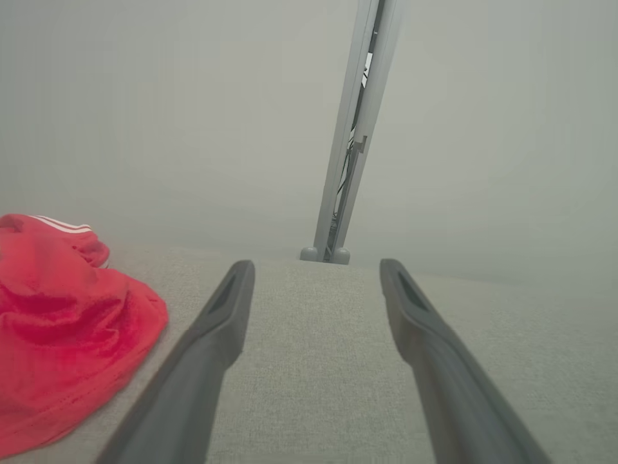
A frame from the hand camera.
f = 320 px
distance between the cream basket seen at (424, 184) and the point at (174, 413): no cream basket visible
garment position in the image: (26, 335)
